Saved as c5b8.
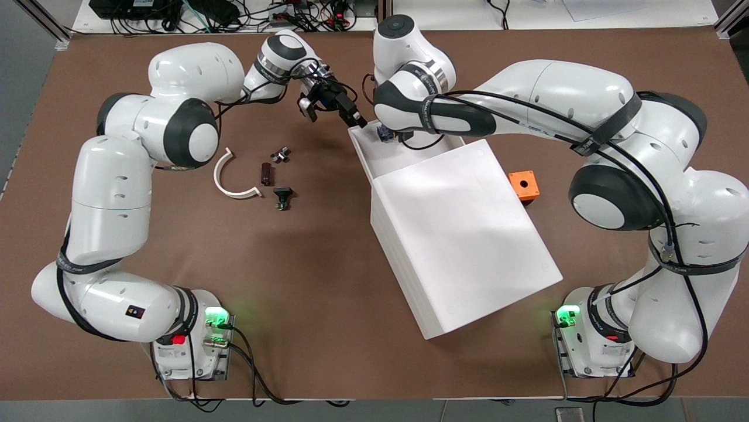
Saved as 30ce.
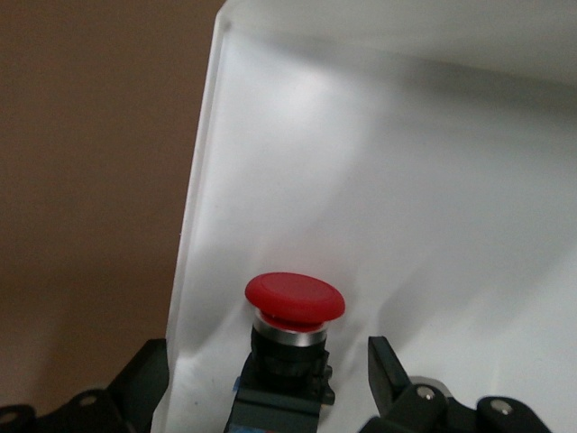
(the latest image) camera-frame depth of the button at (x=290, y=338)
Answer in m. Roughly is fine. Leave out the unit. 0.22
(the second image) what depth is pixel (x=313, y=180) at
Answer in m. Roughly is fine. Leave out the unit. 0.25
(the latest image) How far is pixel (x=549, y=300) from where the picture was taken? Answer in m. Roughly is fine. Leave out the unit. 0.26
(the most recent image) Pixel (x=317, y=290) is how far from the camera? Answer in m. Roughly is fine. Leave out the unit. 0.24
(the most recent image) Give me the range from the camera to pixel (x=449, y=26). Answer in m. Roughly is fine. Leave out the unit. 0.23
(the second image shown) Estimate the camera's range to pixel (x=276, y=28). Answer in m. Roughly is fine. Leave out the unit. 0.25
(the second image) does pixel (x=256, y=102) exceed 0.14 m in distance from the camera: Yes
